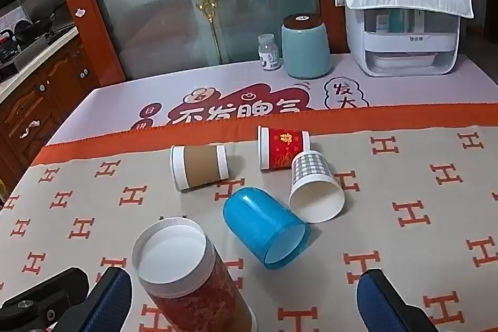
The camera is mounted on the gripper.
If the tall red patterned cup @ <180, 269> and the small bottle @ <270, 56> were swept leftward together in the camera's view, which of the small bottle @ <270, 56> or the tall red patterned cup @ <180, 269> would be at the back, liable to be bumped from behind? The small bottle
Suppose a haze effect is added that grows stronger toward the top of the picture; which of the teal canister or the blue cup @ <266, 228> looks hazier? The teal canister
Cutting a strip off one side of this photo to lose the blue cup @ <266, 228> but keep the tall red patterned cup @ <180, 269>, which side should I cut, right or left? Right
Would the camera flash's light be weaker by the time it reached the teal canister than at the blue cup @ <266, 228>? Yes
